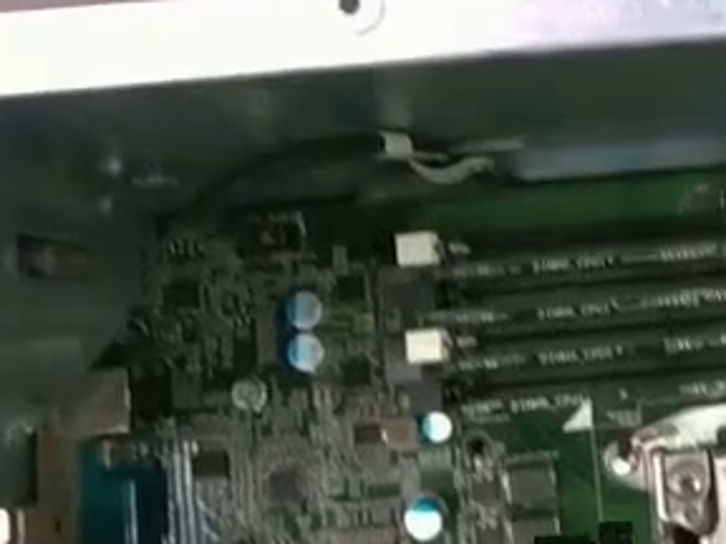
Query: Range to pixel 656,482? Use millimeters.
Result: 214 mm
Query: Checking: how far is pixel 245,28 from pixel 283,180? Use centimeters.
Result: 13.0 cm
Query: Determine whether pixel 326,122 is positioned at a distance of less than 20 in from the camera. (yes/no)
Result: yes
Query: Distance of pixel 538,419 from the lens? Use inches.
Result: 8.7 in
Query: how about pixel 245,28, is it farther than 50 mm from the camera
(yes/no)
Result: yes
